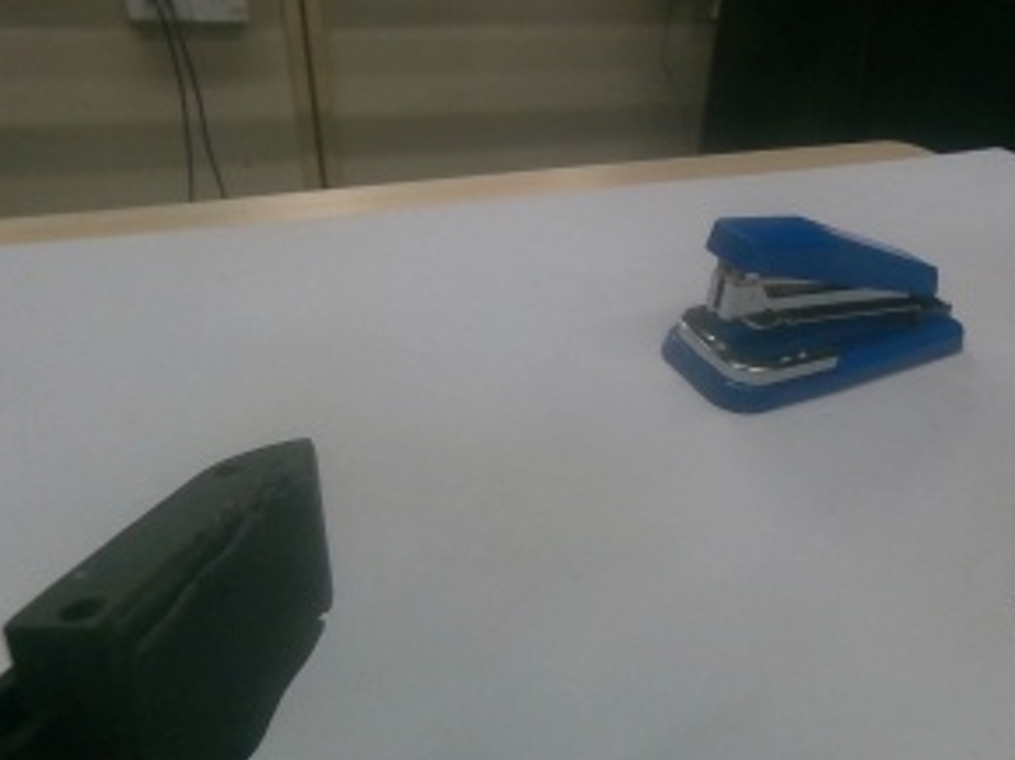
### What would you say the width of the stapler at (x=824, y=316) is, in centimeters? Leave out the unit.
6.6

